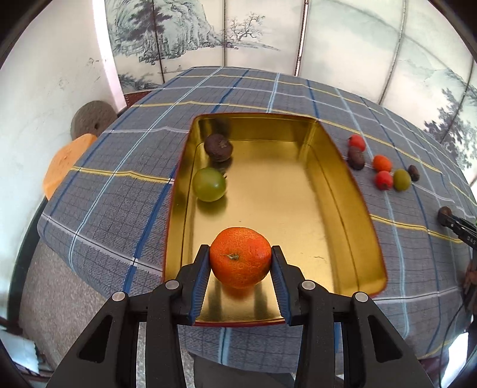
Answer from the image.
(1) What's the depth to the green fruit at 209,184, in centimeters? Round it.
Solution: 18 centimeters.
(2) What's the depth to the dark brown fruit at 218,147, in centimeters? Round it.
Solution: 22 centimeters.
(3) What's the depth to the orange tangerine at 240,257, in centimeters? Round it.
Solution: 11 centimeters.
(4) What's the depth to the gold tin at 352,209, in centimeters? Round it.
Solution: 17 centimeters.
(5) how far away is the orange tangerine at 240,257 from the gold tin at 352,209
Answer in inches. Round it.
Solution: 5 inches.
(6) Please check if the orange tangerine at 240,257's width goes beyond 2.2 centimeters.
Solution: Yes.
